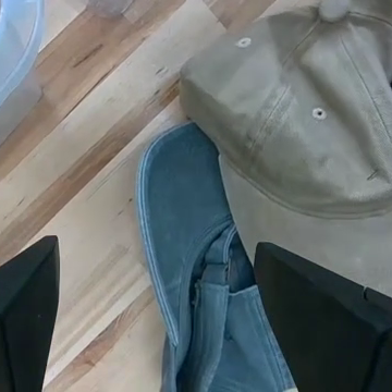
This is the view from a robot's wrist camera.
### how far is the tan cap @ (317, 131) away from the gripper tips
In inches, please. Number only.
4.8

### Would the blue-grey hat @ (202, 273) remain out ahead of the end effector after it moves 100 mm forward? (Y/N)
Y

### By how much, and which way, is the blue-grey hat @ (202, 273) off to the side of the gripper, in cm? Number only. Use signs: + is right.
+3.2

